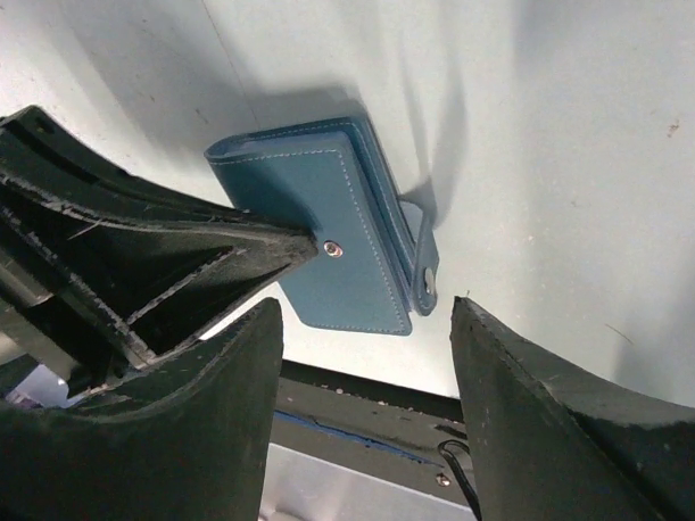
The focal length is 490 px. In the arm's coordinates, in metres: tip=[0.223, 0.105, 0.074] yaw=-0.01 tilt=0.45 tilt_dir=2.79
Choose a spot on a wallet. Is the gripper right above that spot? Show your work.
Wallet: at (305, 174)
Going straight down, the gripper lands at: (434, 192)
Error right in the image ≈ -0.048 m
Error up in the image ≈ 0.006 m
Image right, in the arm's axes = (cos(yaw), sin(yaw)) = (cos(-0.01), sin(-0.01)) = (1.000, -0.010)
Image up, in the arm's axes = (-sin(yaw), cos(yaw)) = (0.010, 1.000)
Move = error right × image right + error up × image up = -0.048 × (1.000, -0.010) + 0.006 × (0.010, 1.000) = (-0.048, 0.006) m
Goal = tip + move = (0.223, 0.105) + (-0.048, 0.006) = (0.175, 0.111) m
Length of the move = √((-0.048)² + 0.006²) = 0.048 m
Lined up (within 0.02 m)? 0.048 ≥ 0.02, so no
